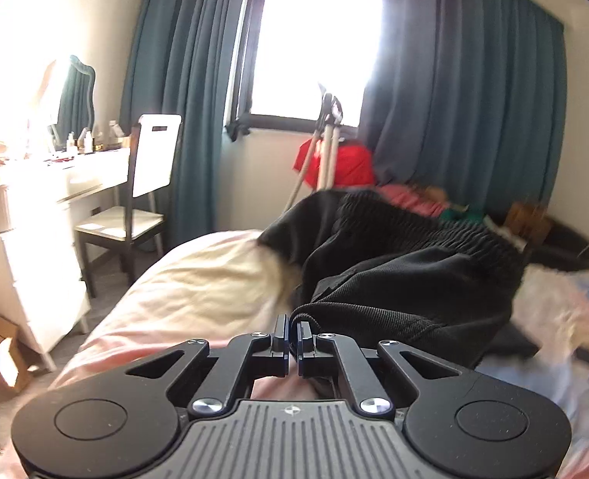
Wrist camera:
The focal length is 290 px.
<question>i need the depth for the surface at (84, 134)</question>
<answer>123.4 cm</answer>
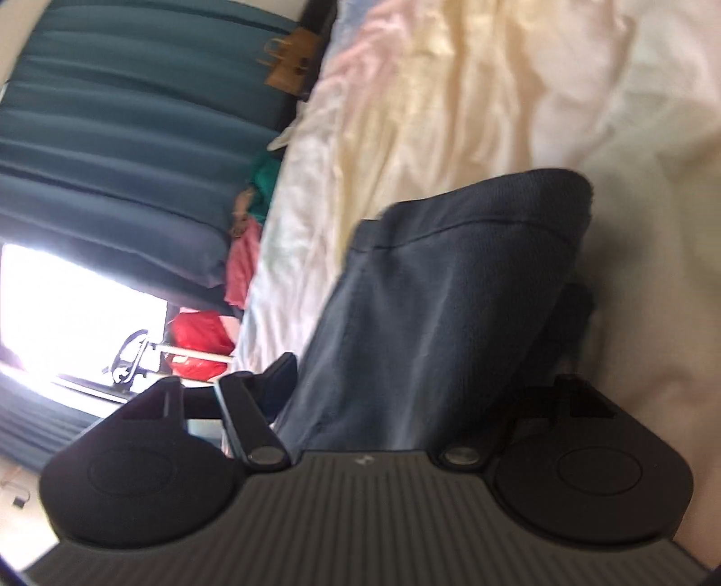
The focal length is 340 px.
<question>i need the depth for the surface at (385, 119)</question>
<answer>30.4 cm</answer>
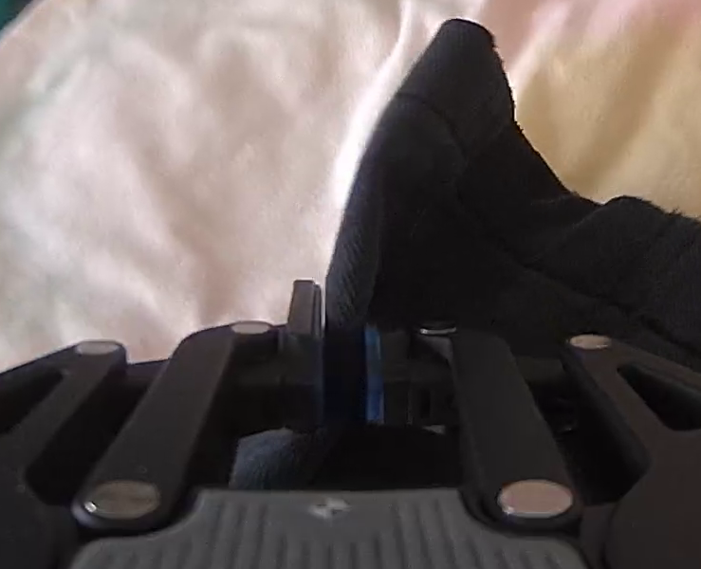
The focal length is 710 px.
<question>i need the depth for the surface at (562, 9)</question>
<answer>23.0 cm</answer>
